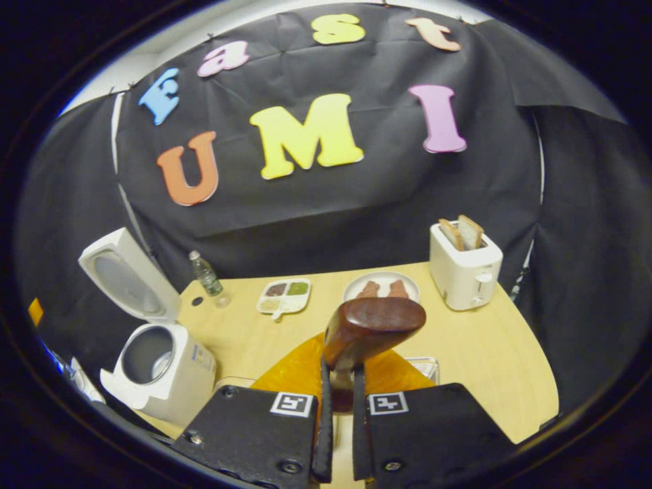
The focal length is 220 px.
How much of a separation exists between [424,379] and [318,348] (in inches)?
2.53

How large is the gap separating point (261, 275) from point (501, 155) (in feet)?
3.761

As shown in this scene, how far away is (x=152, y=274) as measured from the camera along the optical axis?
0.298 meters

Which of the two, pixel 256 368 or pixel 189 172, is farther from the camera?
pixel 189 172

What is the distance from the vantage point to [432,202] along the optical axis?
71.9 centimetres

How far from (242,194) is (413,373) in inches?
32.12

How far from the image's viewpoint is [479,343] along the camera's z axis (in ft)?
1.081

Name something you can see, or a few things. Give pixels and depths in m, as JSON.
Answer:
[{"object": "wood table", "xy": [498, 353], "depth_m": 0.284}, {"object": "wooden spoon", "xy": [369, 329], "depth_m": 0.064}]

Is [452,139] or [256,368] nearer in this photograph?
[256,368]

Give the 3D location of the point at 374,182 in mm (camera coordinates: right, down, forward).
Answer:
(165, -243, 715)

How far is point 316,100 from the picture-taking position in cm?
60.9

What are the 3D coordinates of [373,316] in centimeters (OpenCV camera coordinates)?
(1.5, 2.7, 6.7)

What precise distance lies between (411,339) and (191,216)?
904 mm

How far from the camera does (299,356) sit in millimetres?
109

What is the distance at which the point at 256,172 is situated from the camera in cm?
73.1

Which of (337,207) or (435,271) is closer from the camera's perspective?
(435,271)

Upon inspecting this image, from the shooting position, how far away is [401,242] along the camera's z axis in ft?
2.634

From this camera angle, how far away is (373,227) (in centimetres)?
78.7
